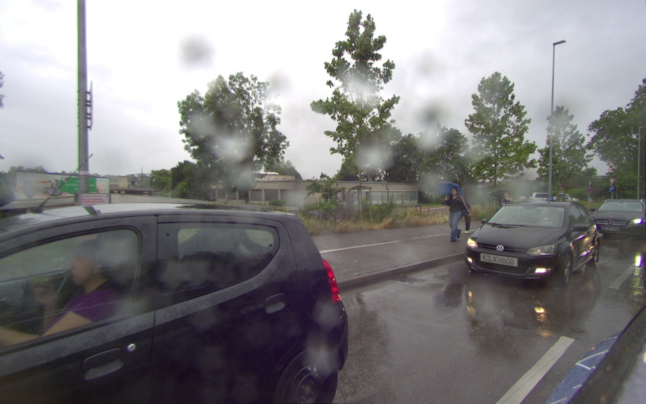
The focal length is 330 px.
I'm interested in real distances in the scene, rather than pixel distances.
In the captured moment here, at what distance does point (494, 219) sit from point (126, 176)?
63.1 m

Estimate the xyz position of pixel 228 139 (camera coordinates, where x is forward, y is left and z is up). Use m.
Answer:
(32.57, 8.82, 5.52)

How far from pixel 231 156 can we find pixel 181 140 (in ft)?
23.6

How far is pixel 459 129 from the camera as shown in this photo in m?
64.6

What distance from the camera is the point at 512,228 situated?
5849 millimetres

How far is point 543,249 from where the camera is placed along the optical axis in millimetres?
5504

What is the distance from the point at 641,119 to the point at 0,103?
230 ft

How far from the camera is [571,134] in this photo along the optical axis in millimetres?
28737

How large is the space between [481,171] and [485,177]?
1.94ft

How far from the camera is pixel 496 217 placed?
6938 millimetres

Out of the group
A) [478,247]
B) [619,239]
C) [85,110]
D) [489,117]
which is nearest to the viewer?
[478,247]

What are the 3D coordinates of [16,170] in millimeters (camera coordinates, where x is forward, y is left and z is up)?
(42536, 38500, 3446)

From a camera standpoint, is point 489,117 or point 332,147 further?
point 489,117

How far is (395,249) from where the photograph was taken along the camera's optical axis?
27.0 ft

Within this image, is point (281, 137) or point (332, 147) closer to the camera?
point (332, 147)

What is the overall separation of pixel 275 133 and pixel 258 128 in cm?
304

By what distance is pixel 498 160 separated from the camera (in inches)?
851

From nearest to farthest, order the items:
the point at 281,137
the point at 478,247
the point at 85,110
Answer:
1. the point at 478,247
2. the point at 85,110
3. the point at 281,137

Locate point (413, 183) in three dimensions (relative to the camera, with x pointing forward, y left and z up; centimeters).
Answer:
(6607, -1868, 277)

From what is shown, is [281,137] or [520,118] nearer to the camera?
[520,118]

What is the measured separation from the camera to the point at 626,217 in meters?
12.1

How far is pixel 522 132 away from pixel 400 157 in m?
52.8

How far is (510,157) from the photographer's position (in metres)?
19.7
